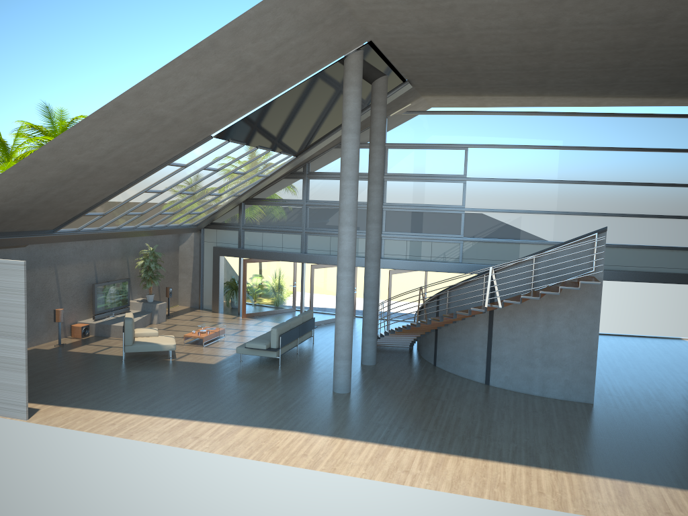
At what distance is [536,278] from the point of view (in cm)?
1248

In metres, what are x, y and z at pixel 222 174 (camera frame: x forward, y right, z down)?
(15.74, -3.22, -2.21)

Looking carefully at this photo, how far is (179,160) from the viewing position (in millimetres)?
13214

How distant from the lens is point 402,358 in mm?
15321

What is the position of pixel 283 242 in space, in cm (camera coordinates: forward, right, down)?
(1946, -196, -52)

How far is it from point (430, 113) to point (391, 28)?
22.7ft

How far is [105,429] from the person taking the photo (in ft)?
32.8

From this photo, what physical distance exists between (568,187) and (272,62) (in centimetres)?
1028

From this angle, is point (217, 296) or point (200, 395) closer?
point (200, 395)

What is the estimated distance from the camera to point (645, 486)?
861 centimetres

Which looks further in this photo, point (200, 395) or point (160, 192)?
point (160, 192)

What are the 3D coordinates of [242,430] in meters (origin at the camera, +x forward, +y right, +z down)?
(10.18, -1.74, 2.95)

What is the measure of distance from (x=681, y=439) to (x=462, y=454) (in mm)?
4146

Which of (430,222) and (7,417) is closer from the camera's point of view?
(7,417)

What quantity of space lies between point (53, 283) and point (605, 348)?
15453mm

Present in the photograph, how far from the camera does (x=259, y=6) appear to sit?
28.0 ft

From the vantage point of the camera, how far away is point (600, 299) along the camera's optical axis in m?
12.0

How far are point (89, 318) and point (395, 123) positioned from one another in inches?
418

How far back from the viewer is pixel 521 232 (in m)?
17.4

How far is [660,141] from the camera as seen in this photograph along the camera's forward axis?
1681cm

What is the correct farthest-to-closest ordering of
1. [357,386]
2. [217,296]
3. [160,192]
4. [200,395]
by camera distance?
[217,296] > [160,192] > [357,386] > [200,395]

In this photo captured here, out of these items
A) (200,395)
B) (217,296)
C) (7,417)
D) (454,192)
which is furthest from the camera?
(217,296)

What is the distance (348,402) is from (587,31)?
8183 mm
